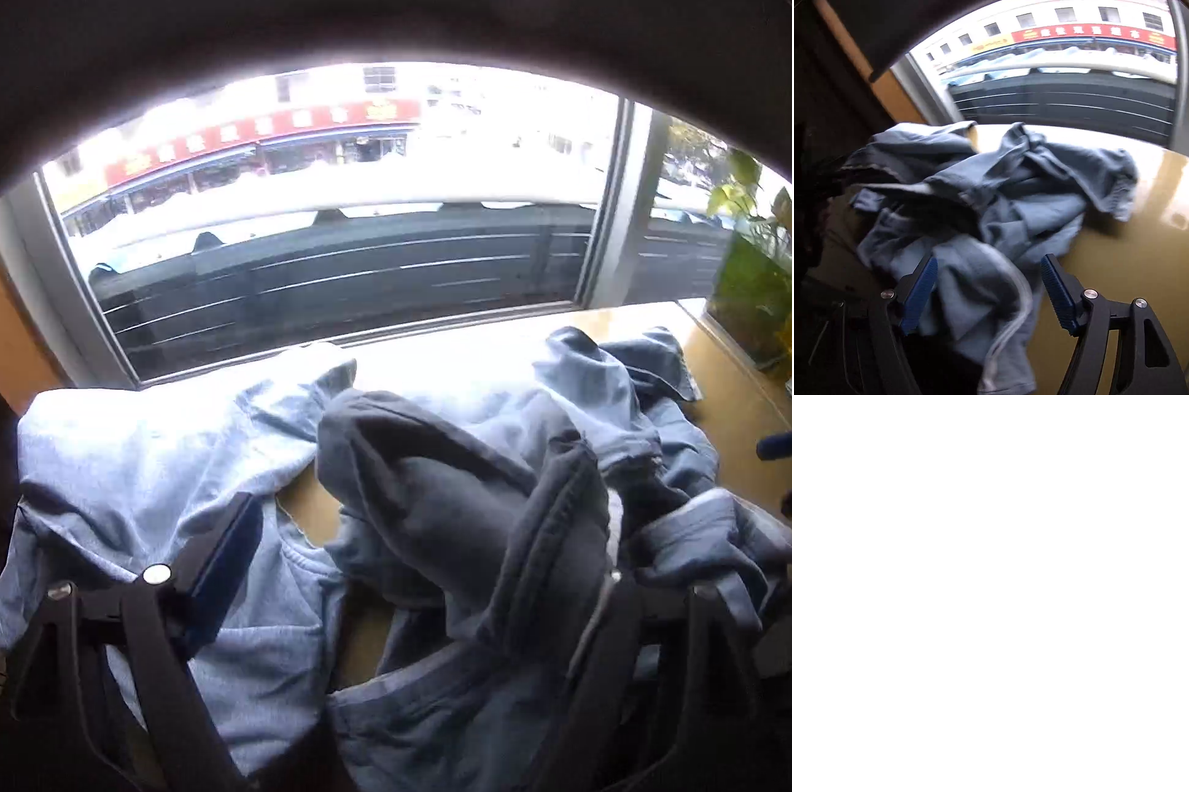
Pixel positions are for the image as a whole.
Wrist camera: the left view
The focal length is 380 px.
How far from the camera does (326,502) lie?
231 mm

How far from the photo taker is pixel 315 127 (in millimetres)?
390

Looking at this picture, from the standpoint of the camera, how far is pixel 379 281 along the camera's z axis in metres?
0.60

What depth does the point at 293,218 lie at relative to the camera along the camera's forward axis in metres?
0.48

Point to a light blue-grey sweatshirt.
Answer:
(148, 452)

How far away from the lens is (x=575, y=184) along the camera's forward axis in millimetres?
513

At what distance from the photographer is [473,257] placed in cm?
61.0

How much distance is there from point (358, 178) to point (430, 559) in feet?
1.66

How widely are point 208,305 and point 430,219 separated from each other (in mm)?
383

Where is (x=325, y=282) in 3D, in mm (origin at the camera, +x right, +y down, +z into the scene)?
(-113, -183, 582)

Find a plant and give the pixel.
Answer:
(743, 169)

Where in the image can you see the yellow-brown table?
[739, 391]

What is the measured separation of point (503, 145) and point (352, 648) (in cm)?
60.9

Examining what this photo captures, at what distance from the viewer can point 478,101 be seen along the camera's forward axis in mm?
394

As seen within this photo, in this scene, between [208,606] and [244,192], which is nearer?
[208,606]

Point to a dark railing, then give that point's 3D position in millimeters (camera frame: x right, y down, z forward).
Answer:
(334,287), at (-101, -178, 591)

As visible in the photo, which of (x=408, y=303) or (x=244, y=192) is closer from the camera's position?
(x=244, y=192)

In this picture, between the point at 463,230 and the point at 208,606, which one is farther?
the point at 463,230

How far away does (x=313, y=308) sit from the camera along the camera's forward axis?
60.9 centimetres

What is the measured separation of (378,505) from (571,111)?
0.61 meters

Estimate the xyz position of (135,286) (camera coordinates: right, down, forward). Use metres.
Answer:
(-0.420, -0.179, 0.485)
